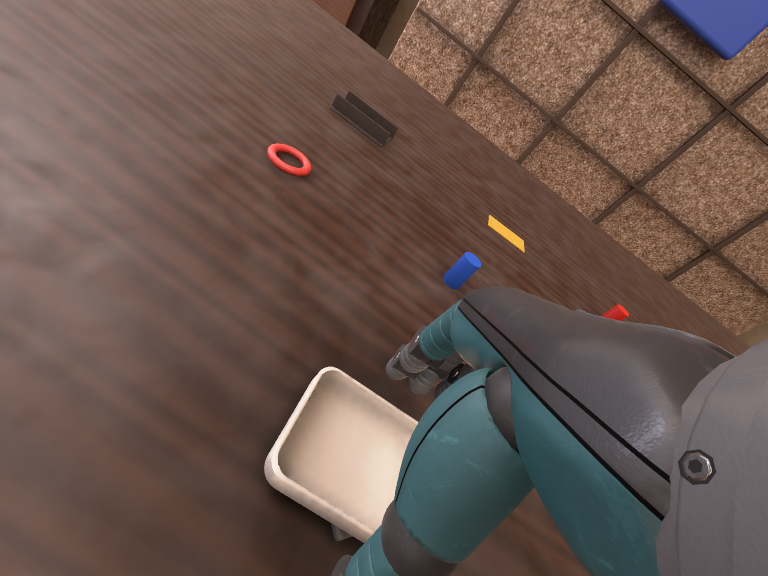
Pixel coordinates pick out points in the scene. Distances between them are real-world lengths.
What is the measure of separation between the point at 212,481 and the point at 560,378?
0.503ft

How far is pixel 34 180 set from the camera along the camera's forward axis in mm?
200

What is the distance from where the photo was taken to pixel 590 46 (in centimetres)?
148.8

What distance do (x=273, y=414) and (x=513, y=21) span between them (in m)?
1.879

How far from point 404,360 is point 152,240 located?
16.5cm

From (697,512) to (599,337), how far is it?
0.107 ft

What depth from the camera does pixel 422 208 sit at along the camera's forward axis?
45.0 cm

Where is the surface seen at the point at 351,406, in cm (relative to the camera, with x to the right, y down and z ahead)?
(-1.8, 6.7, 20.5)

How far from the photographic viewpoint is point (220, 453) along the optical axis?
0.163 metres

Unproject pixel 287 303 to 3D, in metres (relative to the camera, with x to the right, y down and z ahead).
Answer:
(-0.064, 0.010, 0.239)

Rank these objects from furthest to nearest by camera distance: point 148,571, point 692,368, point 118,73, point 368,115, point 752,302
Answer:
point 752,302
point 368,115
point 118,73
point 148,571
point 692,368

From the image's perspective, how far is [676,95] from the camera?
4.903 ft

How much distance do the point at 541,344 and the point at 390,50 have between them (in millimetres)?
4723

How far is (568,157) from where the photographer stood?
1726 mm

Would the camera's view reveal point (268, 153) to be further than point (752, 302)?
No

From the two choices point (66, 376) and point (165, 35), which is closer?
point (66, 376)

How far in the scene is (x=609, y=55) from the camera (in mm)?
1471

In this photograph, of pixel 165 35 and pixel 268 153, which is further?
pixel 165 35

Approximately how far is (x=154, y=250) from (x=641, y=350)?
0.774 ft

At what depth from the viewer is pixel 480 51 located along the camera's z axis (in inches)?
61.74

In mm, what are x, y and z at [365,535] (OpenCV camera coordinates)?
(-8, 107, 156)

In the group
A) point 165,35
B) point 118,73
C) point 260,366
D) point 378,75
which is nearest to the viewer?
point 260,366

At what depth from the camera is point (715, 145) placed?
1.546 m
